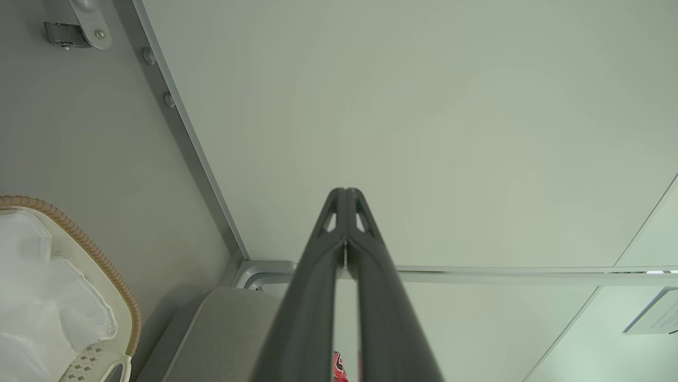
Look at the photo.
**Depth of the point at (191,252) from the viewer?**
29.2 inches

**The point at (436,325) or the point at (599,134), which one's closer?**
the point at (599,134)

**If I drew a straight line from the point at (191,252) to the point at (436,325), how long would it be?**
35.6 inches

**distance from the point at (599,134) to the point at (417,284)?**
24.8 inches

